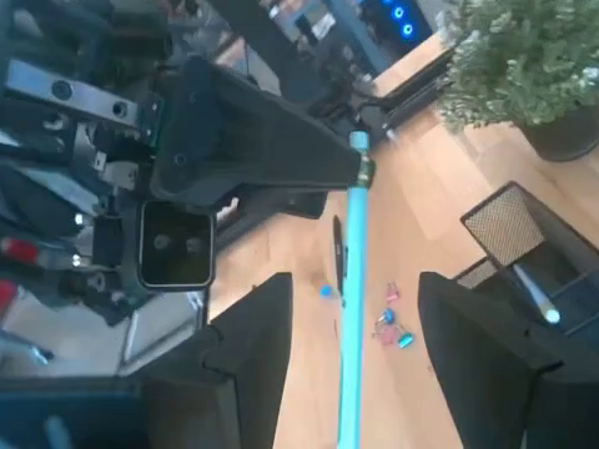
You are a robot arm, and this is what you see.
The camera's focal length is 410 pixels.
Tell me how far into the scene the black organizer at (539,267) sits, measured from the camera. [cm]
35.1 centimetres
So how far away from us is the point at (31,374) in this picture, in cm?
360.5 centimetres
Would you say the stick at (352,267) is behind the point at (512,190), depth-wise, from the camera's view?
no
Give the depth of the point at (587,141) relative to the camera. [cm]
37.3 centimetres
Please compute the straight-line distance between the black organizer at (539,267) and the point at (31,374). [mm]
4304 millimetres
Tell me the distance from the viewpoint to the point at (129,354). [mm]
2821 millimetres
